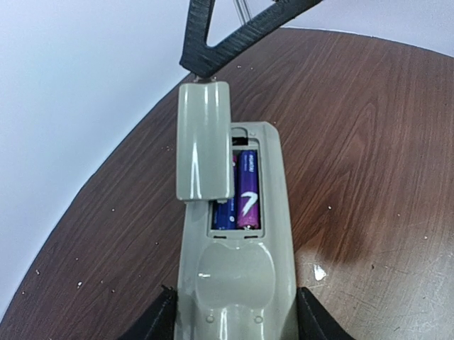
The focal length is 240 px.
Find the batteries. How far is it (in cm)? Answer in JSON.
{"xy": [246, 193], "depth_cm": 10.6}
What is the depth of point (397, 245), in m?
0.20
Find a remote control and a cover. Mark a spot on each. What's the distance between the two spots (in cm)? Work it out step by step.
Remote control: pixel (237, 283), depth ≈ 8.2 cm
Cover: pixel (204, 142), depth ≈ 9.7 cm
Offset in the image plane ≈ 5.6 cm
Depth offset = 9.7 − 8.2 = 1.5 cm
Total distance = √(offset in the image plane² + depth offset²) = √(5.6² + 1.5²) = 5.8 cm
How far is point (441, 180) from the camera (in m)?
0.22
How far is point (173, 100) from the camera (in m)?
0.49
